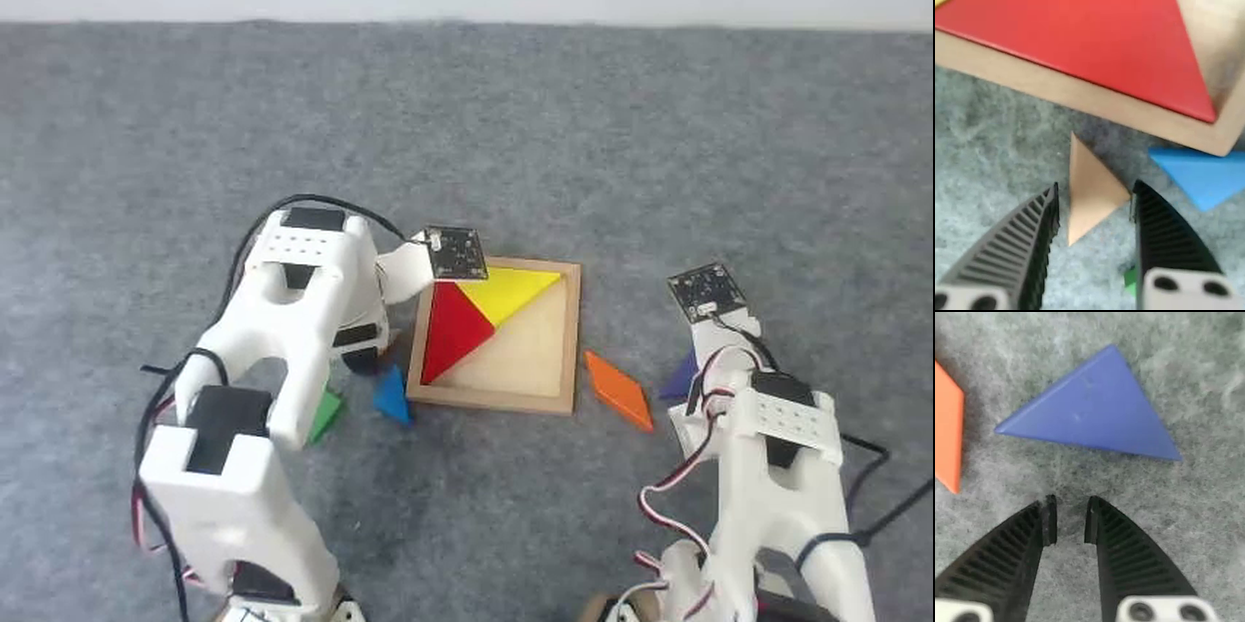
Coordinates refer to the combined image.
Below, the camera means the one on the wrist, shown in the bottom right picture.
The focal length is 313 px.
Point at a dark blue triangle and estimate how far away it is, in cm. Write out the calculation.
Pixel: (1091, 411)
Opposite edges: (1087, 446), (1102, 349)
Size in pixels = sqrt((1102 - 1087)**2 + (446 - 349)**2) = 98 px
Physical size ~ 3.1 cm
Distance = focal length * physical size / size in pixels = 313 * 3.1 / 98 = 9.9 cm
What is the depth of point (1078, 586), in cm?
13.4
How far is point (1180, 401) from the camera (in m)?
0.115
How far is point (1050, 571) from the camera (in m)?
0.131
